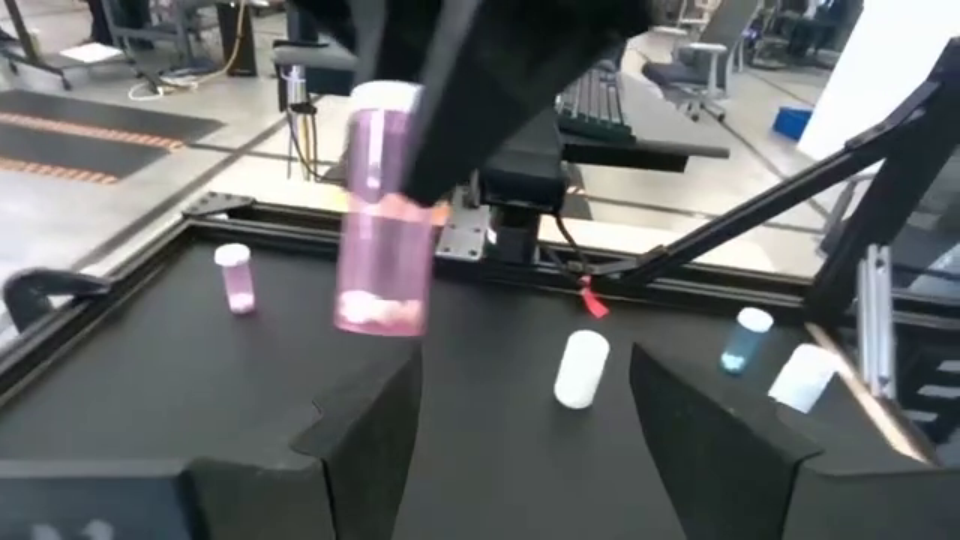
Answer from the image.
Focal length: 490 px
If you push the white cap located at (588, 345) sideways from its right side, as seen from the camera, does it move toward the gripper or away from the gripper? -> Toward the gripper
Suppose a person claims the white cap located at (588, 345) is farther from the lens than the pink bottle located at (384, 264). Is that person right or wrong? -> Right
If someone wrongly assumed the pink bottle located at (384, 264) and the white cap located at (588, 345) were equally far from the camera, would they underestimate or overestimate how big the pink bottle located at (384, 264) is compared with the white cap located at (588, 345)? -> Overestimate
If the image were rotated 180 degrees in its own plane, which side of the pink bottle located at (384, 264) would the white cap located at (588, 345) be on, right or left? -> Left
